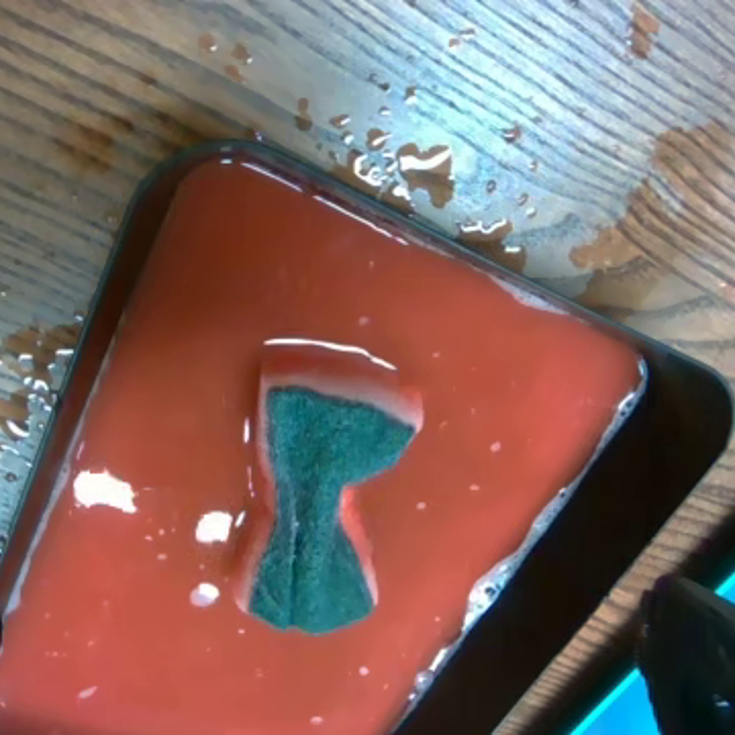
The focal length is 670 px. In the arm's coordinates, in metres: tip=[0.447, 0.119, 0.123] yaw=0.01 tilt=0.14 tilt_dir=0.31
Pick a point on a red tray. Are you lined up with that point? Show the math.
Red tray: pixel (217, 664)
Where the gripper would land: (268, 320)
Offset right in the picture: about -0.023 m
Offset up in the picture: about -0.146 m
Picture right, in the arm's axes = (cos(yaw), sin(yaw)) = (cos(0.01), sin(0.01)) = (1.000, 0.010)
Picture up, in the arm's axes = (-sin(yaw), cos(yaw)) = (-0.010, 1.000)
Move = offset right * picture right + offset up * picture up = -0.023 * (1.000, 0.010) + (-0.146) * (-0.010, 1.000) = (-0.022, -0.146) m
Target = tip + move = (0.447, 0.119) + (-0.022, -0.146) = (0.425, -0.027) m
Distance to move = sqrt((-0.022)^2 + (-0.146)^2) = 0.148 m
Lined up (within 0.02 m)? 0.148 >= 0.02, so no
